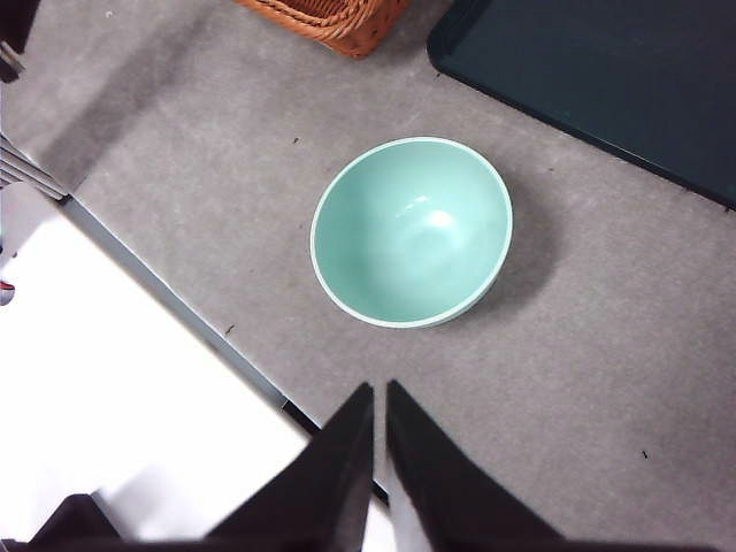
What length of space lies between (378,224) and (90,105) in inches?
13.39

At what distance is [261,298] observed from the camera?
14.95 inches

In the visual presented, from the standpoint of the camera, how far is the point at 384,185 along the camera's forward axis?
352mm

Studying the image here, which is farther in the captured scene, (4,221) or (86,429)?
(4,221)

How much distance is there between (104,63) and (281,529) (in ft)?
1.887

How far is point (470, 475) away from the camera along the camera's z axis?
8.0 centimetres

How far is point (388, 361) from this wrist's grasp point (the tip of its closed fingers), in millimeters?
216

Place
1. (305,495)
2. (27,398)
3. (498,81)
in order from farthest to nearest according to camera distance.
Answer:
(27,398)
(498,81)
(305,495)

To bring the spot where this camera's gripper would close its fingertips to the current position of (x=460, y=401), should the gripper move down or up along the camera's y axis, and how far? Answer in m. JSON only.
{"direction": "down", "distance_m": 0.048}

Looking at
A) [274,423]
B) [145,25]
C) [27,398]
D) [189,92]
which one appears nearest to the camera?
[274,423]

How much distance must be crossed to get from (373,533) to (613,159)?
276 mm

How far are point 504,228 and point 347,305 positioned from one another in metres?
0.102

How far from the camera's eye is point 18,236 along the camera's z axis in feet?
1.552

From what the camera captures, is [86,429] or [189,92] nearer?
[86,429]

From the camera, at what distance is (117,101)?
1.625 feet

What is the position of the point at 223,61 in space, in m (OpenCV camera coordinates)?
(-0.139, -0.193, 0.471)

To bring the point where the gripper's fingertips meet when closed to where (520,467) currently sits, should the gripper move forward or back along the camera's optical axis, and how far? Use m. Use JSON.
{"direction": "forward", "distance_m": 0.170}

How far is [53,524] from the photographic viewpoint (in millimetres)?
351

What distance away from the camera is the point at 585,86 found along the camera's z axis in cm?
35.5

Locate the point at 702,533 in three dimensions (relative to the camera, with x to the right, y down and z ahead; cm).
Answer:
(16.3, 13.0, 26.0)

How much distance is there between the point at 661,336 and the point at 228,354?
0.281 meters

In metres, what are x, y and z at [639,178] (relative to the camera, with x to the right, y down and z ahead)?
(0.165, -0.060, 0.328)

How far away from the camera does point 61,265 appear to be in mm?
446

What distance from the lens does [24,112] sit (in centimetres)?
53.2

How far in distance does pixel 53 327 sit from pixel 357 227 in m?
0.272

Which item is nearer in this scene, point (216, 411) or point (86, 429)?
point (216, 411)

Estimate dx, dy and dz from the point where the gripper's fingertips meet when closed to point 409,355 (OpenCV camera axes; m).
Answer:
(0.020, 0.023, 0.211)
